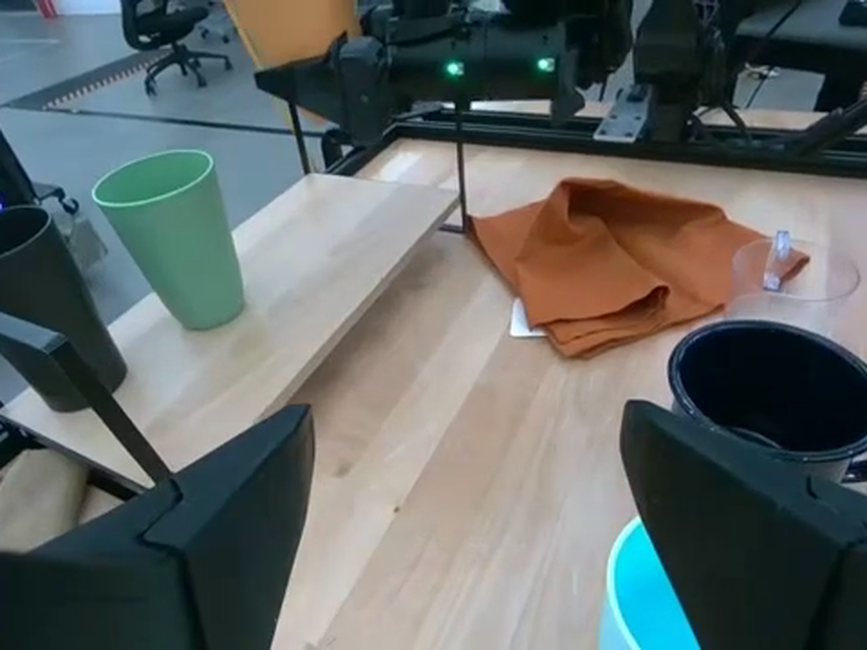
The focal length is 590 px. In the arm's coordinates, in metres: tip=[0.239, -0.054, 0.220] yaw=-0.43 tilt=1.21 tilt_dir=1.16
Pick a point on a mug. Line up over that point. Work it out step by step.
Mug: pixel (770, 385)
Where the gripper would land: below the picture
Gap right in the picture ≈ 0.193 m
Gap up in the picture ≈ 0.177 m
Picture right, in the arm's axes = (cos(yaw), sin(yaw)) = (cos(-0.43), sin(-0.43)) = (0.909, -0.417)
Picture up, in the arm's axes = (-sin(yaw), cos(yaw)) = (0.417, 0.909)
Move = gap right × picture right + gap up × picture up = 0.193 × (0.909, -0.417) + 0.177 × (0.417, 0.909) = (0.249, 0.080) m
Goal = tip + move = (0.239, -0.054) + (0.249, 0.080) = (0.488, 0.026) m
Length of the move = √(0.249² + 0.080²) = 0.262 m
Lined up before moving (within 0.02 m)? 0.262 ≥ 0.02, so no
